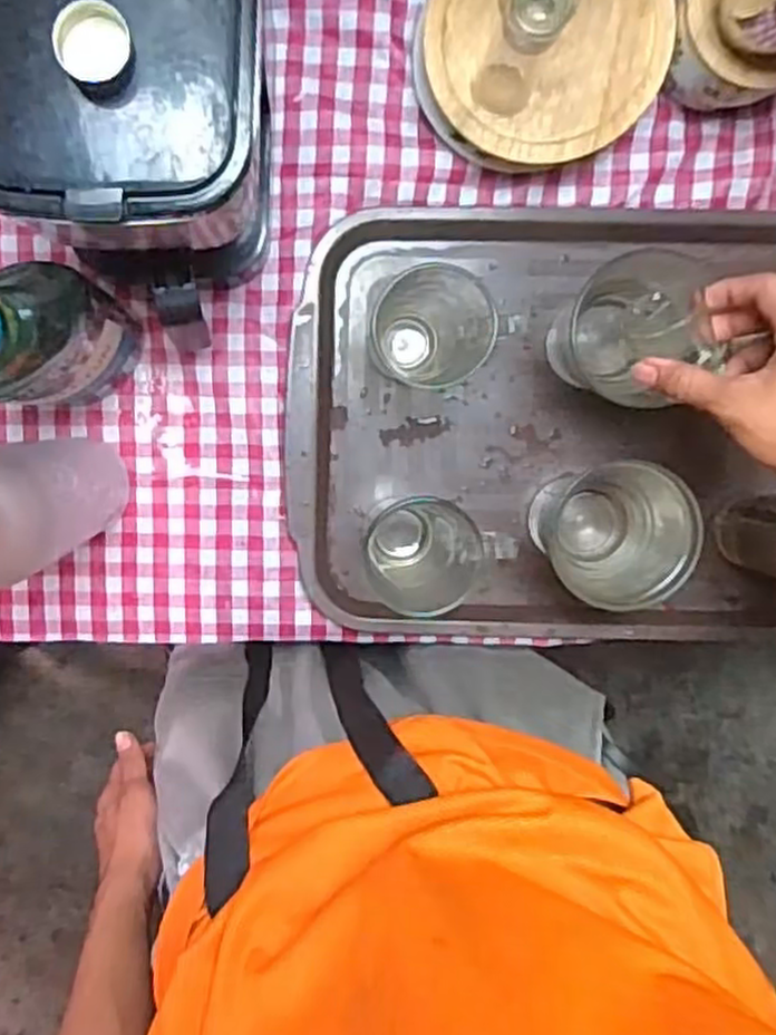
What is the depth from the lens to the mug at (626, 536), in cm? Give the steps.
Edges: (527, 529), (704, 529)
Actual size across the view ≈ 12.5 cm
Size in pixels = 704 - 527 = 177 px
Focal length ≈ 820 px
Distance from the camera = focal length * actual size / size in pixels = 820 * 12.5 / 177 = 57.9 cm
